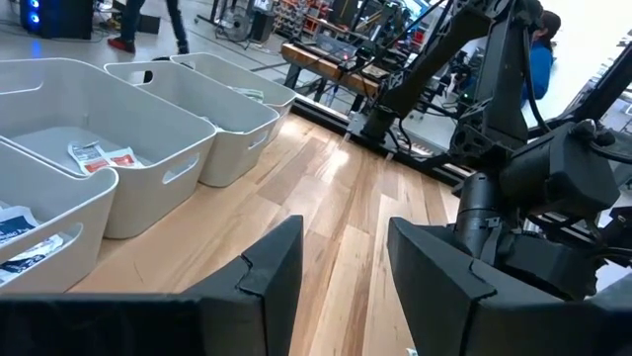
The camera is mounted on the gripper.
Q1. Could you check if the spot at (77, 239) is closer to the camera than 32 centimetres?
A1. yep

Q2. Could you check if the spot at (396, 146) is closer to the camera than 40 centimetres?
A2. nope

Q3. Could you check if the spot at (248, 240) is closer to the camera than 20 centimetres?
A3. nope

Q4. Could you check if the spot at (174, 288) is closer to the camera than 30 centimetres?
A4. yep

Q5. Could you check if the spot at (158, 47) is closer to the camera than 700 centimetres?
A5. yep

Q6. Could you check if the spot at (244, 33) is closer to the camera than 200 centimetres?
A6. nope

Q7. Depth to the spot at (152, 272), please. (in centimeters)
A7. 26.1 centimetres

